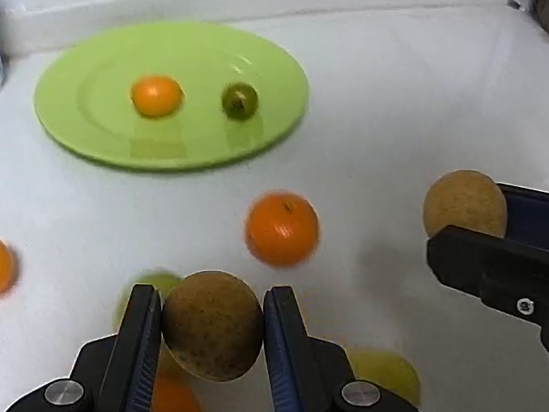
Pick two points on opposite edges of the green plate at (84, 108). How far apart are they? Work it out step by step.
True span ≈ 22.0 cm
Opposite edges: (34, 96), (307, 96)
Span in the image = 307 - 34 = 273 px
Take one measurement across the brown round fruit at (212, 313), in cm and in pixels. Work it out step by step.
True span ≈ 2.7 cm
Opposite edges: (212, 271), (212, 380)
Span in the image = 380 - 271 = 109 px
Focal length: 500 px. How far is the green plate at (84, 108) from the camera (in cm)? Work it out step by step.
Distance = focal length * true span / span in the image = 500 * 22.0 / 273 = 40.3 cm
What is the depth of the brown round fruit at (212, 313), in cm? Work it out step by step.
Distance = focal length * true span / span in the image = 500 * 2.7 / 109 = 12.4 cm
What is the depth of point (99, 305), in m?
0.26
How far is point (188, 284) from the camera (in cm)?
12.1
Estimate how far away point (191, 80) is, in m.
0.43
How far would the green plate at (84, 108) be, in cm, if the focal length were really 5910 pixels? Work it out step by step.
Distance = focal length * true span / span in the image = 5910 * 22.0 / 273 = 476.3 cm
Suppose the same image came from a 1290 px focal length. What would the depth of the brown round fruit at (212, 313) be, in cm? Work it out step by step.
Distance = focal length * true span / span in the image = 1290 * 2.7 / 109 = 32.0 cm
